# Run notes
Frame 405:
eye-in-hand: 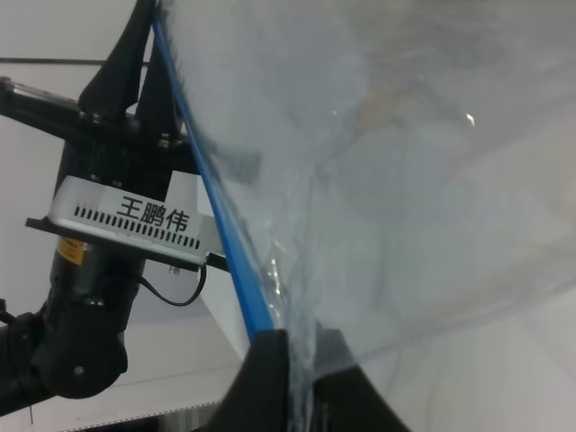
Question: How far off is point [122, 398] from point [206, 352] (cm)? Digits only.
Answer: 14.5

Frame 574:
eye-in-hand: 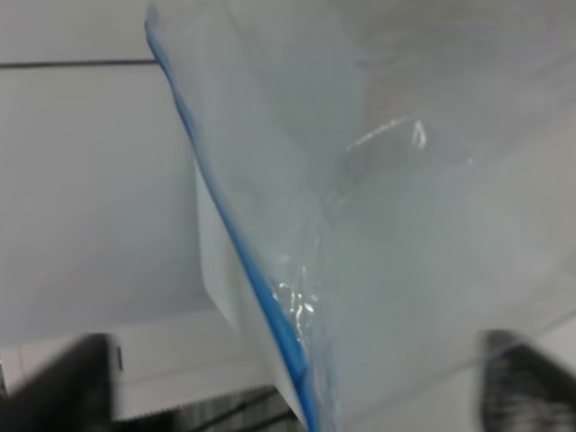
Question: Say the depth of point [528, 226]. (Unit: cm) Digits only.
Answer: 27.8

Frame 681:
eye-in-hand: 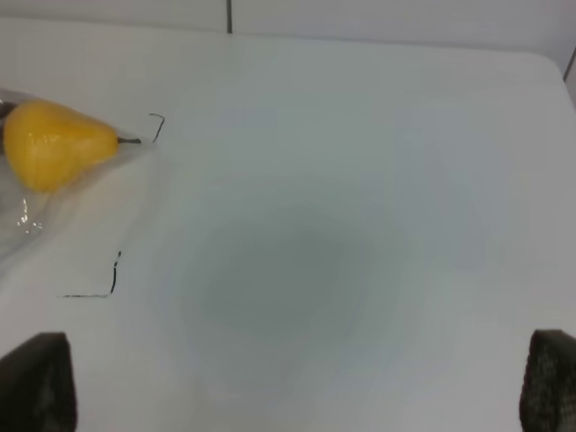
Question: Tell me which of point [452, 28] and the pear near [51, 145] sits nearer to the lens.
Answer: pear near [51, 145]

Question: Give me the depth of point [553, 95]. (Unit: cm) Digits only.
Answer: 62.4

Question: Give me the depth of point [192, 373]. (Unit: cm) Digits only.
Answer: 40.2

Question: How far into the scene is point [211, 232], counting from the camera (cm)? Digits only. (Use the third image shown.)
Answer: 49.2

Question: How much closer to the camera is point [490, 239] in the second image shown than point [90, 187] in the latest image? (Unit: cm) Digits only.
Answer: 22.9

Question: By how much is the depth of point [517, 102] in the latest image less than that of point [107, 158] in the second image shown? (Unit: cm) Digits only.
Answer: 10.2

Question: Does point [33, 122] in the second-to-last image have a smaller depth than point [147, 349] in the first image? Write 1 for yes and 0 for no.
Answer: 1

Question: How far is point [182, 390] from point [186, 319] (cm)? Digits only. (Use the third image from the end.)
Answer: 12.5

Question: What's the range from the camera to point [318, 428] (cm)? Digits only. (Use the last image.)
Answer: 37.4

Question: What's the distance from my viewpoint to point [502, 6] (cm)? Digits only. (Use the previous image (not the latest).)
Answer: 27.2

